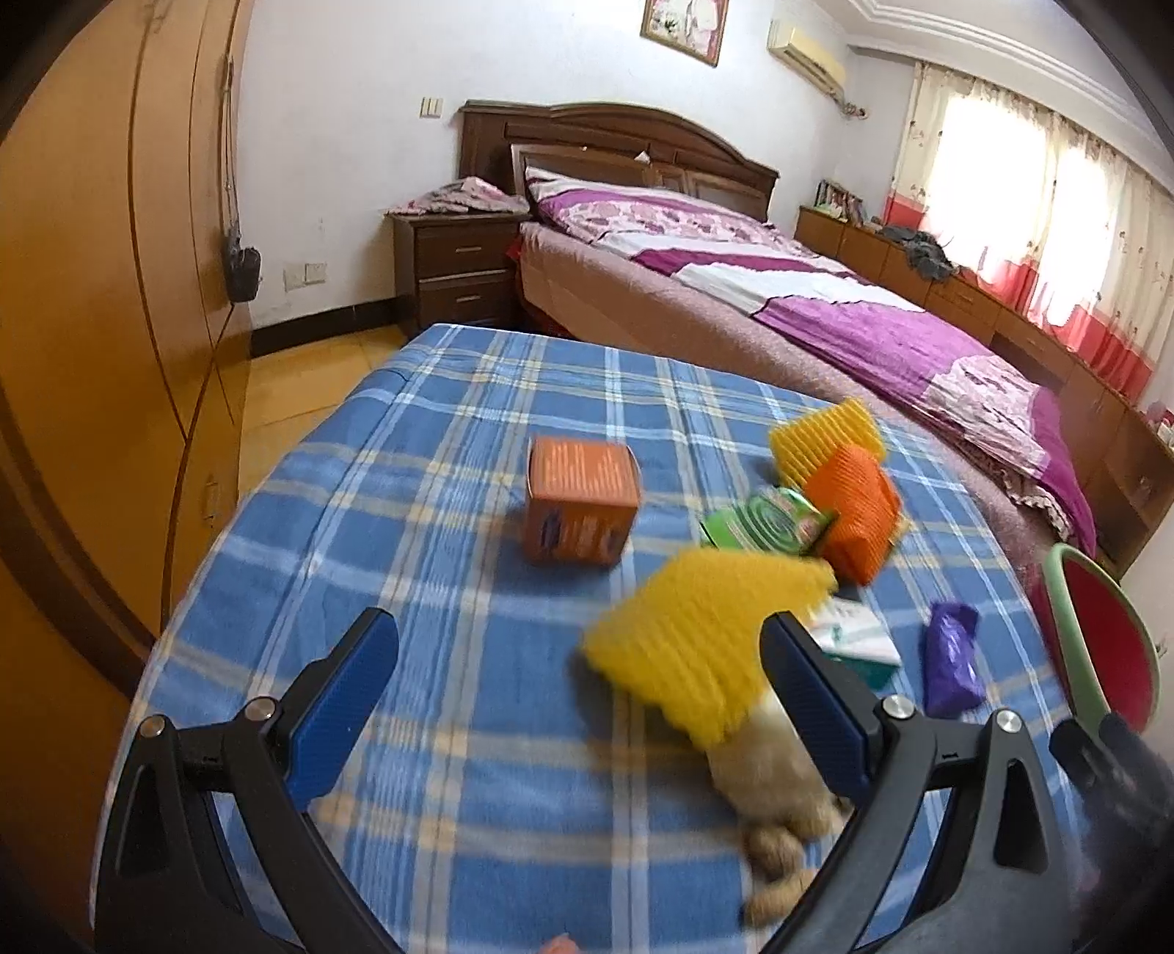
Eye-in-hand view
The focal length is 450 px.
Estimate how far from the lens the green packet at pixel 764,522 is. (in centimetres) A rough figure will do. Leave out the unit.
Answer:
23
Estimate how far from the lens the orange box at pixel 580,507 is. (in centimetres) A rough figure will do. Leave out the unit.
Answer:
19
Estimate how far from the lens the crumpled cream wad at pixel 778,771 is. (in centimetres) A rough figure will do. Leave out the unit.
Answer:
11
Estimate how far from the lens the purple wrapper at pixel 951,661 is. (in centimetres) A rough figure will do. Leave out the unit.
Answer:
17
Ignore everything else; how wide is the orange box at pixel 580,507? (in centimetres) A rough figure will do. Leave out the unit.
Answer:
5
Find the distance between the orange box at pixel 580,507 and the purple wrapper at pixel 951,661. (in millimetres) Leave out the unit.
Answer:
217
